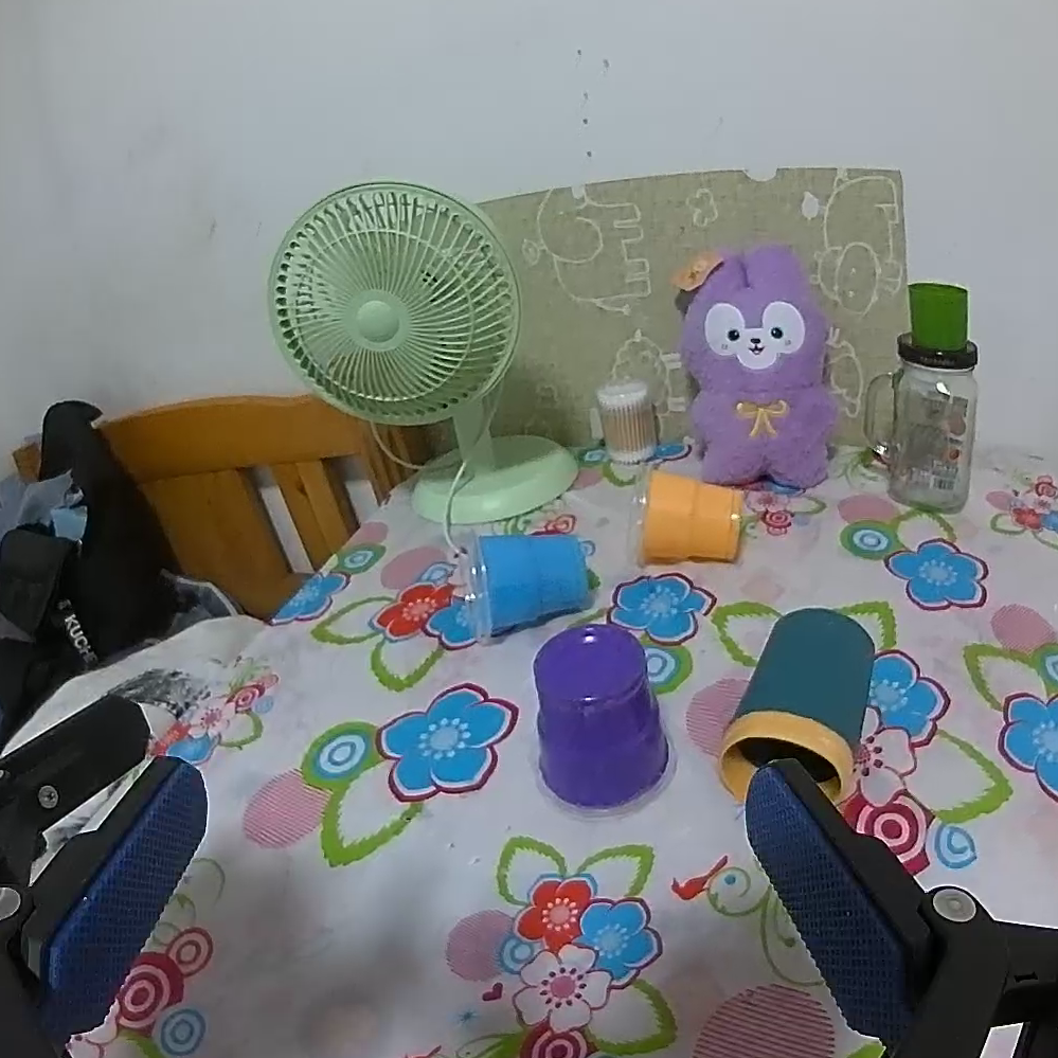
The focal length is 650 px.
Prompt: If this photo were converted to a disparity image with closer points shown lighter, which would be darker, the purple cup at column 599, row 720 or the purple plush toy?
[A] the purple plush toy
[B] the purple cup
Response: A

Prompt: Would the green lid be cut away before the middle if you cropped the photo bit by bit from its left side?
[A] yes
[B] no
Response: B

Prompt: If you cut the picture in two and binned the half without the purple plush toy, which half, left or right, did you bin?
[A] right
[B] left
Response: B

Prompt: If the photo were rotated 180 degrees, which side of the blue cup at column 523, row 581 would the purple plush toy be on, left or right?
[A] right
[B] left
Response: B

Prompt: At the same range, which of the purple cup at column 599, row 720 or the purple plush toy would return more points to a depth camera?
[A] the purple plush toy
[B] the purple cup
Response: A

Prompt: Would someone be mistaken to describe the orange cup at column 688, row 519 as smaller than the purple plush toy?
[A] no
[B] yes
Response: A

